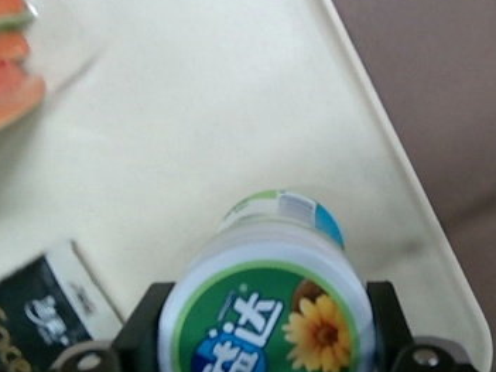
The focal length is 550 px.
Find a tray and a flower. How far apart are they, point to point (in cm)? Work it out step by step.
Tray: at (226, 89), depth: about 24.0 cm
Flower: at (318, 334), depth: about 13.2 cm
Difference across the image: about 7.5 cm
Depth difference = 24.0 - 13.2 = 10.8 cm
Total distance = sqrt(difference across the image^2 + depth difference^2) = sqrt(7.5^2 + 10.8^2) = 13.1 cm
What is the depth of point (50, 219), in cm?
24.8
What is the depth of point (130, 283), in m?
0.248
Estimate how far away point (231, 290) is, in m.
0.133
